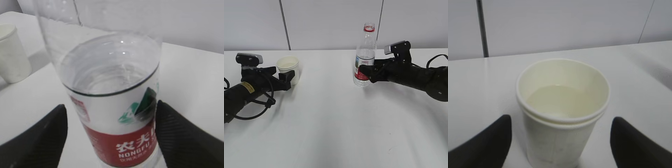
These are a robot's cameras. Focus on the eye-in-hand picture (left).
Is point (217, 82) nearer than 0.4 m to the camera or not? (yes/no)
Yes
Which is closer to where the photo was taken from, point (8, 59) or point (31, 70)?
Point (8, 59)
Report the depth value at point (9, 38).
0.285 m
Is point (32, 20) nearer the camera than point (192, 29) is? (yes/no)
No
Find the distance between point (151, 21) and the camera.
0.367 m
Straight-line distance, point (32, 20) to point (31, 70)?
0.352 m
